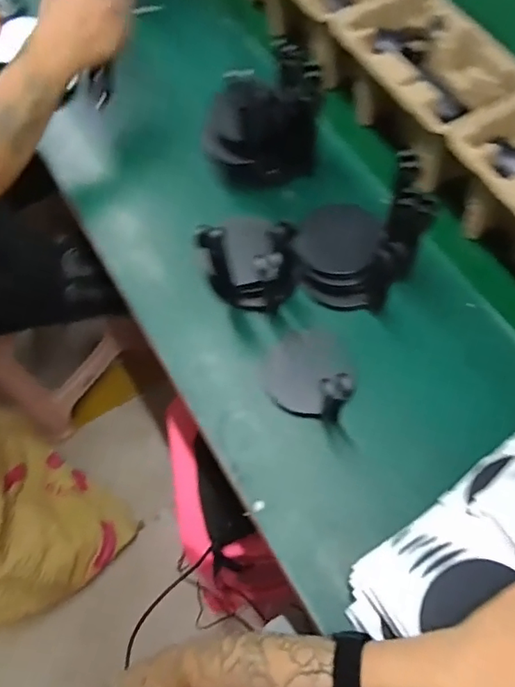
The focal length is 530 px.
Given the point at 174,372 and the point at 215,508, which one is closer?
the point at 174,372

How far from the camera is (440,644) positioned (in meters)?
0.35

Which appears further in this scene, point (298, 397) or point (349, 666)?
point (298, 397)

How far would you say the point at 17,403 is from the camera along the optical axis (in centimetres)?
112.4

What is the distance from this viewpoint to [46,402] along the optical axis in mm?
1177

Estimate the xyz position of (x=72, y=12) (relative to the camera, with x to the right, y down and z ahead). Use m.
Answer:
(-0.205, -0.368, 0.648)

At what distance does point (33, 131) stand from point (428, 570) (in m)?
0.64

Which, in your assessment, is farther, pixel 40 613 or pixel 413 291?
pixel 40 613

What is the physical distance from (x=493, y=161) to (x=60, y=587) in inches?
43.41

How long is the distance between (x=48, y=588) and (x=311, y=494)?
32.17 inches

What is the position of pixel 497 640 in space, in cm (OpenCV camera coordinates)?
(17.1, 21.2, 34.4)

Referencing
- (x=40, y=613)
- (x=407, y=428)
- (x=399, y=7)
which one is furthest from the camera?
(x=40, y=613)

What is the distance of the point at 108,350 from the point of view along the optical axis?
1250 millimetres

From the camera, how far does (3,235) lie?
2.902 ft

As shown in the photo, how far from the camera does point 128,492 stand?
1286mm

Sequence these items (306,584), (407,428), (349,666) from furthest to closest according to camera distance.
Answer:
(407,428)
(306,584)
(349,666)

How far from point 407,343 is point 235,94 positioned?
31.5 centimetres

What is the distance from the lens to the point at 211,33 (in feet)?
2.89

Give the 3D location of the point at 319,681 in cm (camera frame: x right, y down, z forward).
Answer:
(4.6, 24.6, 35.7)

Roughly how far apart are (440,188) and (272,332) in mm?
291

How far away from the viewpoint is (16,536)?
102.0 cm

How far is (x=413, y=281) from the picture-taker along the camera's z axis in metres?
0.58

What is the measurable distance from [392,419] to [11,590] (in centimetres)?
89.1
